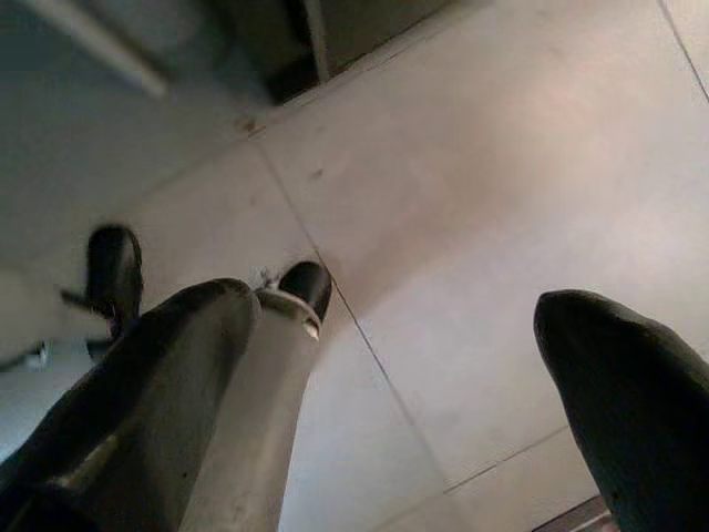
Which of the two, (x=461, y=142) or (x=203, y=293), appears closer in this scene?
(x=203, y=293)

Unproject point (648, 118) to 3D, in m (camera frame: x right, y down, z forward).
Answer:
(0.400, -0.198, 0.612)

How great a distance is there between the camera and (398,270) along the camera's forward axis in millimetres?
615

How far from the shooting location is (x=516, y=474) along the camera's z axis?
648 millimetres

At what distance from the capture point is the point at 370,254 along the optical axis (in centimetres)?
61.2

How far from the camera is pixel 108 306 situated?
571 millimetres

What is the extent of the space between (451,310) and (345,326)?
14.9cm

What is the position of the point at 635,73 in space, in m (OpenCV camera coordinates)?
(0.378, -0.256, 0.605)

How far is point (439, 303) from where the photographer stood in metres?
0.620

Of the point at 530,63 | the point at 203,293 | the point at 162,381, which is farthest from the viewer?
the point at 530,63

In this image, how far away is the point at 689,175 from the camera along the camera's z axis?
2.046ft

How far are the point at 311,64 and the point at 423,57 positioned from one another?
0.482 ft

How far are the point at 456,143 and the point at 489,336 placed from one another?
26.9 centimetres

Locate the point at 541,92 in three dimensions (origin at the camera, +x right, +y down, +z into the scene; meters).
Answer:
(0.248, -0.228, 0.599)

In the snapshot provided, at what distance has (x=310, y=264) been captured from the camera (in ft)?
2.000

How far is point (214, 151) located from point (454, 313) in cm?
39.2

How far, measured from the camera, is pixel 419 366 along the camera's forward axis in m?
0.628

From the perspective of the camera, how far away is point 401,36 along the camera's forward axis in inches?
22.83

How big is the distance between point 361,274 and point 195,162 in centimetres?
26.8

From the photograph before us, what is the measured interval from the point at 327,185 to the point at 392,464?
40.4 cm

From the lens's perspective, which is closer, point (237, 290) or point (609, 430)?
point (609, 430)

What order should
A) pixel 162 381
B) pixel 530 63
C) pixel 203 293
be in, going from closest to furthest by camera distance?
pixel 162 381 → pixel 203 293 → pixel 530 63

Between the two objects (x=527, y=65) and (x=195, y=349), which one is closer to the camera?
(x=195, y=349)
